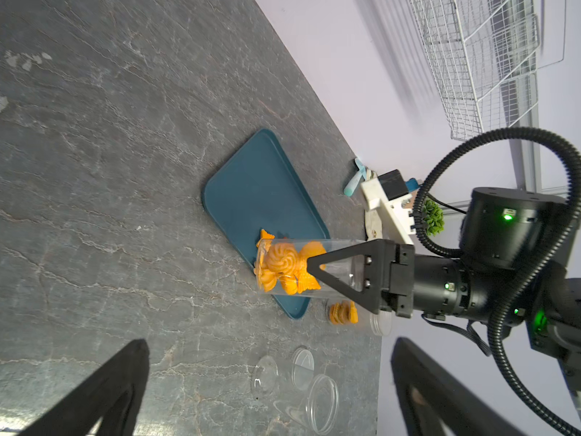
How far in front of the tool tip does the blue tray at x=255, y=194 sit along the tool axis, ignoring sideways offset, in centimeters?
about 34.3 centimeters
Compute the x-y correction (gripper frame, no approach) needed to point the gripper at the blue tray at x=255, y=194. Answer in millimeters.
15 millimeters to the left, then 79 millimeters down
